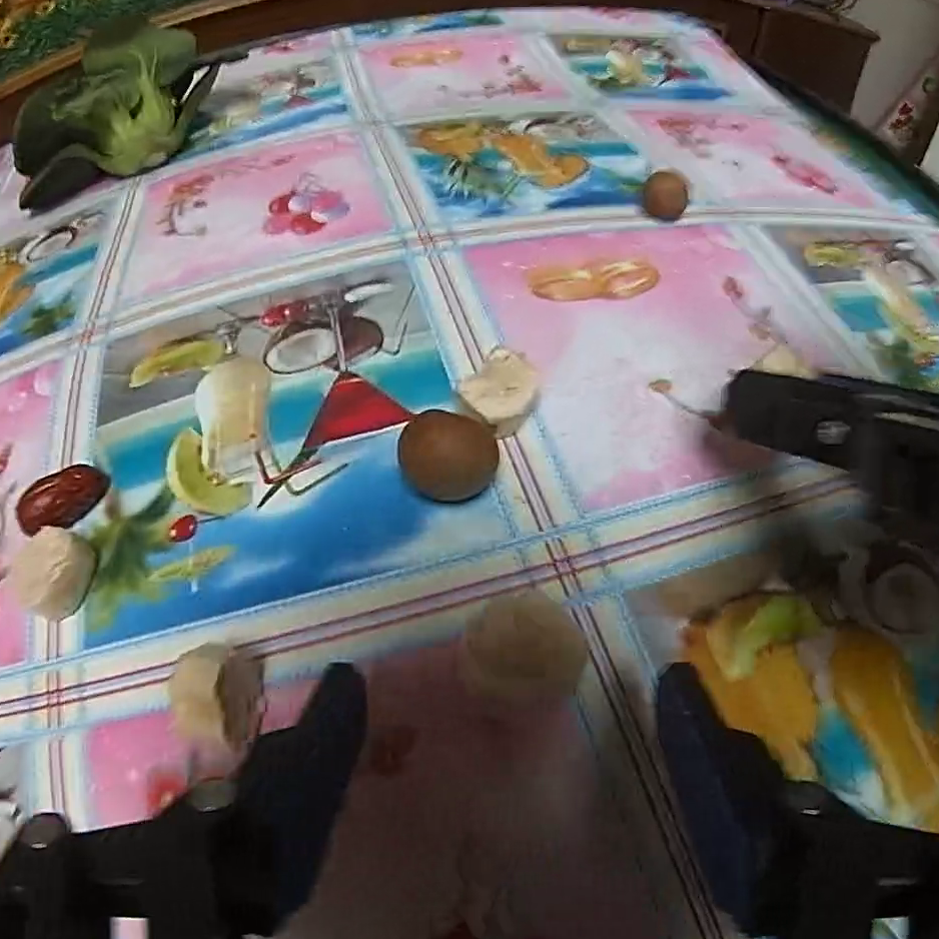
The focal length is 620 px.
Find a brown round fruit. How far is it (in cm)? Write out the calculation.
Pixel: (449, 456)
Opposite edges: (398, 445), (496, 469)
Size in the image = sqrt((496 - 398)**2 + (469 - 445)**2) = 101 px
Physical size ~ 2.6 cm
Depth = focal length * physical size / size in the image = 620 * 2.6 / 101 = 16.0 cm
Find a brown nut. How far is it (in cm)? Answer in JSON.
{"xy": [60, 498], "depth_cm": 14.8}
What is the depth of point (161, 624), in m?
0.143
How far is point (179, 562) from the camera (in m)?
0.152
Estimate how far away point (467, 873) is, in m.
0.117
